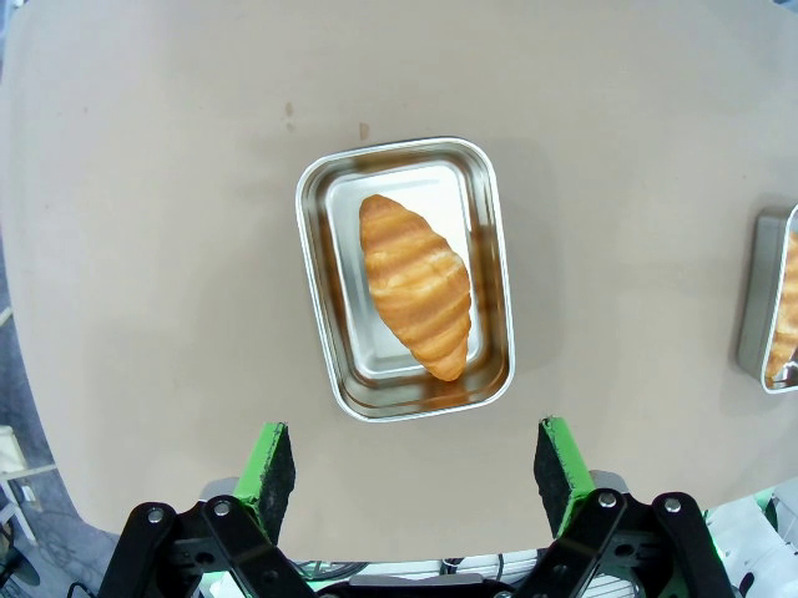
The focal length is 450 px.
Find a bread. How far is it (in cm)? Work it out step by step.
Position in the image: (419, 285)
Edge pixels: (359, 214), (467, 343)
Size in pixels = sqrt((467 - 359)**2 + (343 - 214)**2) = 168 px
Physical size ~ 12.0 cm
Distance = focal length * physical size / size in pixels = 450 * 12.0 / 168 = 32.1 cm
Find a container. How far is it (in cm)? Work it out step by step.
Position in the image: (442, 177)
Edge pixels: (312, 293), (505, 265)
Size in pixels = sqrt((505 - 312)**2 + (293 - 265)**2) = 195 px
Physical size ~ 13.3 cm
Distance = focal length * physical size / size in pixels = 450 * 13.3 / 195 = 30.7 cm
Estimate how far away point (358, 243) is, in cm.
33.2
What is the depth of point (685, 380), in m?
0.369
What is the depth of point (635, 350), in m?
0.359
